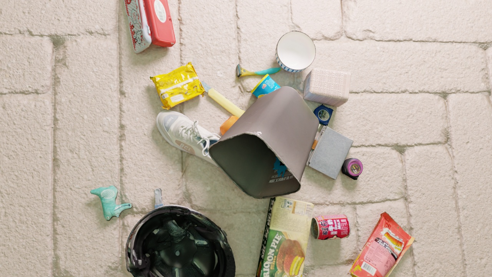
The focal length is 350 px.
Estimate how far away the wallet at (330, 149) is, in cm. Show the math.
Opposite edges: (338, 133), (319, 172)
True span across the view ≈ 12.7 cm
Span in pixels = √((338 − 319)² + (172 − 133)²) = 43 px
Distance = focal length × true span / span in pixels = 350 × 12.7 / 43 = 103.4 cm
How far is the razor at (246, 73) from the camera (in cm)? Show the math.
Opposite edges: (235, 69), (281, 69)
True span across the view ≈ 13.2 cm
Span in pixels = 281 − 235 = 46 px
Distance = focal length × true span / span in pixels = 350 × 13.2 / 46 = 100.4 cm
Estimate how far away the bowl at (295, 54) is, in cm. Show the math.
Opposite edges: (295, 30), (295, 72)
True span across the view ≈ 12.2 cm
Span in pixels = 72 − 30 = 42 px
Distance = focal length × true span / span in pixels = 350 × 12.2 / 42 = 101.7 cm
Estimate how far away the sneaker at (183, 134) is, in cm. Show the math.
Opposite edges: (157, 114), (217, 165)
True span across the view ≈ 21.0 cm
Span in pixels = √((217 − 157)² + (165 − 114)²) = 79 px
Distance = focal length × true span / span in pixels = 350 × 21.0 / 79 = 93.0 cm
